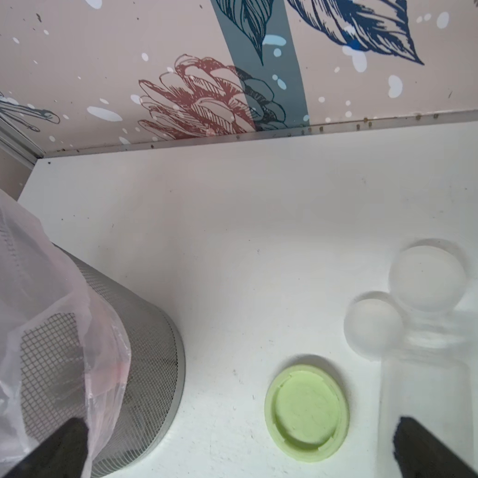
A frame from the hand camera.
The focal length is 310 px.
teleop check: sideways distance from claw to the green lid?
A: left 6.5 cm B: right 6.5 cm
B
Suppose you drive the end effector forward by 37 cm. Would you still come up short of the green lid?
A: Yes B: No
B
